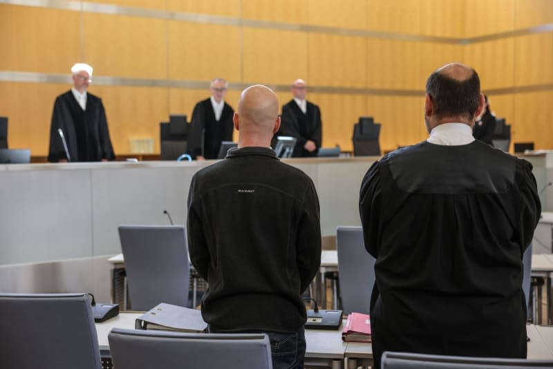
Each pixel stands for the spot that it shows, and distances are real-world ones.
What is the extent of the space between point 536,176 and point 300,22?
4973mm

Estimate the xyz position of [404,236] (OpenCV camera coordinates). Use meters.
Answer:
(0.32, 0.13, 1.70)

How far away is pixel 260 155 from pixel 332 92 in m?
9.18

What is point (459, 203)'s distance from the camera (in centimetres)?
167

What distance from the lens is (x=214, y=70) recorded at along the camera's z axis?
980cm

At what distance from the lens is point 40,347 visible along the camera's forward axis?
79.7 inches

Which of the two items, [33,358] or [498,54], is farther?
[498,54]

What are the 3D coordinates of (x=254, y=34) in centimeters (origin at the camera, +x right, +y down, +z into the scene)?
(-34, -226, 1013)

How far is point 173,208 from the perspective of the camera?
18.8 ft

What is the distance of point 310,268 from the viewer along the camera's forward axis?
76.7 inches

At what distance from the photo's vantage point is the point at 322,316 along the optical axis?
2.44 metres

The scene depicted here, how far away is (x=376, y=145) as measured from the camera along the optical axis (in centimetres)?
872

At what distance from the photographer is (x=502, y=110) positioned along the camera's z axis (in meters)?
11.4

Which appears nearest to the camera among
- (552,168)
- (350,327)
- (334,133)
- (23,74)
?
(350,327)

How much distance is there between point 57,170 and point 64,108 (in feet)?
6.69

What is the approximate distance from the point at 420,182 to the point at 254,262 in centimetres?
52

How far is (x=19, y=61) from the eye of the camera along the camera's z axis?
8.30 m

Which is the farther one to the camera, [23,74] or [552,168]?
[23,74]

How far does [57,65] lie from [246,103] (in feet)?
23.9

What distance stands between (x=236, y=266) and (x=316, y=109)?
7052mm

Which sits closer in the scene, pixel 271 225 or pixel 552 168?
pixel 271 225

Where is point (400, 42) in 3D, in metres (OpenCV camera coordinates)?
(2.13, -2.44, 11.52)

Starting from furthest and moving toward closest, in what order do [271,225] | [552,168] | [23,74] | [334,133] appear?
1. [334,133]
2. [23,74]
3. [552,168]
4. [271,225]
